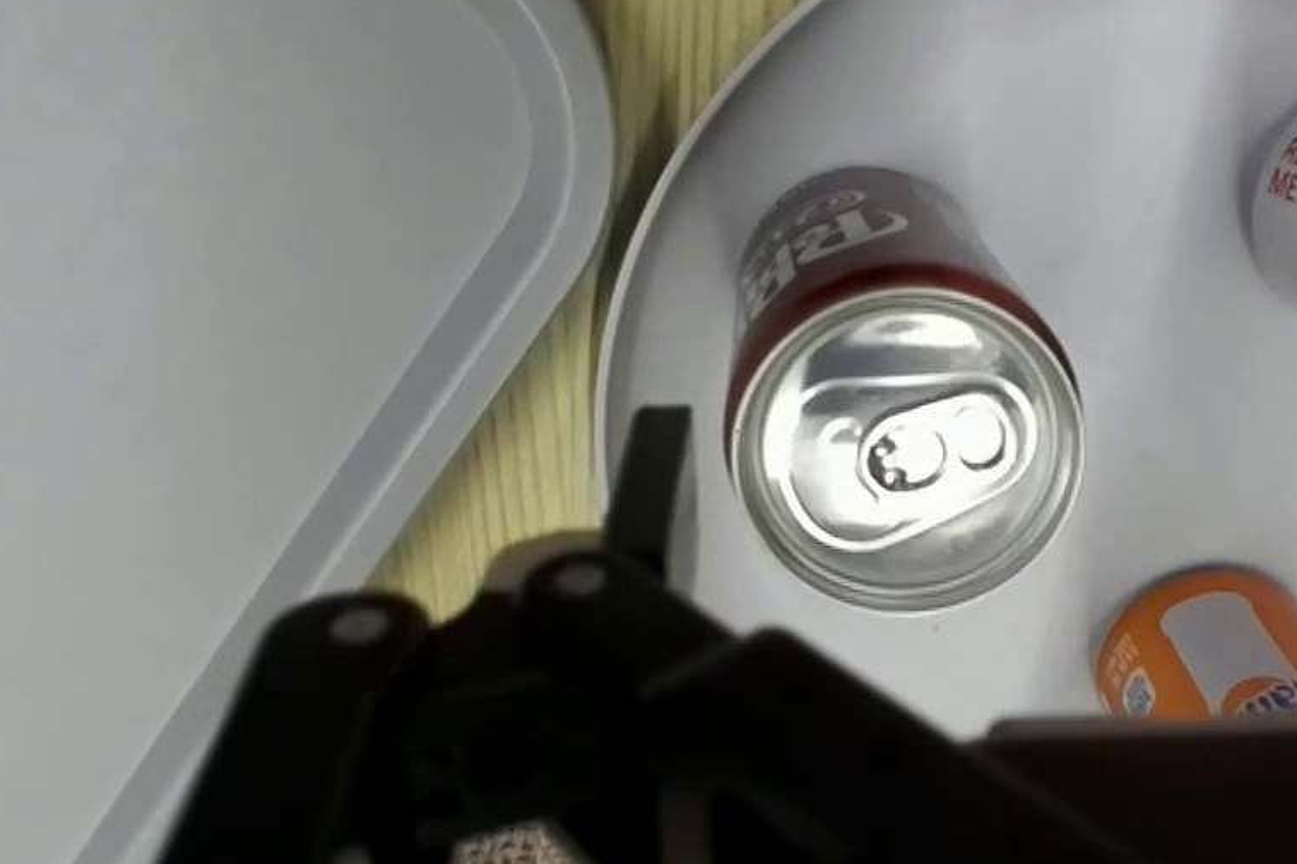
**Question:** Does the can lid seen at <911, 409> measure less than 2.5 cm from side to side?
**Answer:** no

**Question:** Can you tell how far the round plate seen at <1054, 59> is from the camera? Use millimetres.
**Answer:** around 278 mm

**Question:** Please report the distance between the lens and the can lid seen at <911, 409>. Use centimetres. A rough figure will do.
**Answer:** around 19 cm

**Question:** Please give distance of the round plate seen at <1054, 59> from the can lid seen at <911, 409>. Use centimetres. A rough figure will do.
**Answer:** around 12 cm

